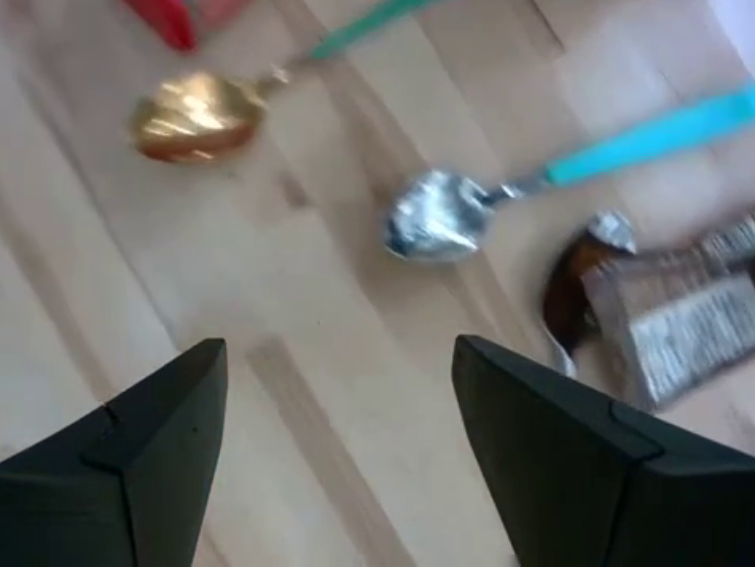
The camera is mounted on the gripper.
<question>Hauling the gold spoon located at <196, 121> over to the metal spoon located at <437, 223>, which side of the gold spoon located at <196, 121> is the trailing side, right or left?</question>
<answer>Left.</answer>
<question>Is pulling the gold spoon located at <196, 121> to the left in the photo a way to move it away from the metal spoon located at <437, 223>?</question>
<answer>Yes.</answer>
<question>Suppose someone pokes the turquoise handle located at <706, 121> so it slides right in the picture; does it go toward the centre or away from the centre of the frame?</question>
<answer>Away from the centre.</answer>
